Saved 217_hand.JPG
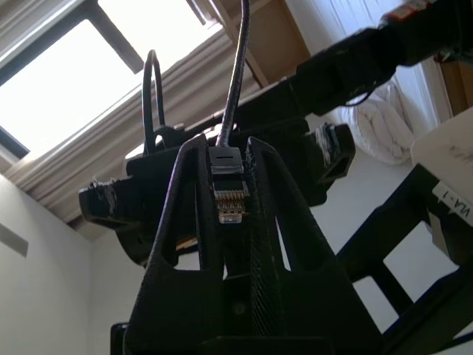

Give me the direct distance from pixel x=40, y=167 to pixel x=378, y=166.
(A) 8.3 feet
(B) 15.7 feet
(A)
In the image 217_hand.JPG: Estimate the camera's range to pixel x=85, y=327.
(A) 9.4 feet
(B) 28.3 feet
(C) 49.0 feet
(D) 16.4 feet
(A)
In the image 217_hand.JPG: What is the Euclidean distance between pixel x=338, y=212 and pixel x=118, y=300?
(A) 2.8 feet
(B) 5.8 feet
(B)
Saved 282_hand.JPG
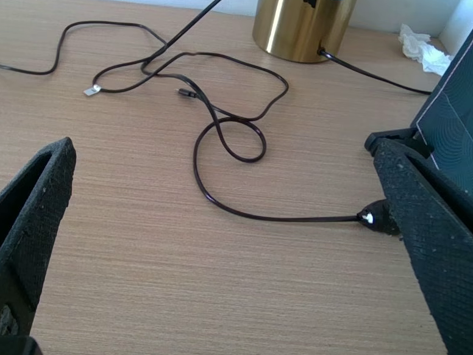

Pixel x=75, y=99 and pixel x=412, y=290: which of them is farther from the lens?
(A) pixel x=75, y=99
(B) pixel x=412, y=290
(A)
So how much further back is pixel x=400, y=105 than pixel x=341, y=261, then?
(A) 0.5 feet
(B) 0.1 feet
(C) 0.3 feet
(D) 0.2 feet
(A)
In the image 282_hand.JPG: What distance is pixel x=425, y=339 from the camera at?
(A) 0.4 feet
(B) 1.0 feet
(B)
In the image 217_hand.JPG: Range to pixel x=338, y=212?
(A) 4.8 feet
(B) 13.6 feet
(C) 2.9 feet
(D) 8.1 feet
(D)
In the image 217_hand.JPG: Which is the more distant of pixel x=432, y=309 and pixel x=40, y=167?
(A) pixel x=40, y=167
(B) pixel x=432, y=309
(A)
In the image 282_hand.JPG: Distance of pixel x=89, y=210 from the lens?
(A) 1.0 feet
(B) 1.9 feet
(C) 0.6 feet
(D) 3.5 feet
(A)
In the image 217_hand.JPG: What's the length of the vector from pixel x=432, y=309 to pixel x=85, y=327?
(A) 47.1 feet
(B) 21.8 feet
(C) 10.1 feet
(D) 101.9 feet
(C)
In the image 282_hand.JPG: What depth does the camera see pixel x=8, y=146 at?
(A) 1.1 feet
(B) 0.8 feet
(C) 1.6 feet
(A)
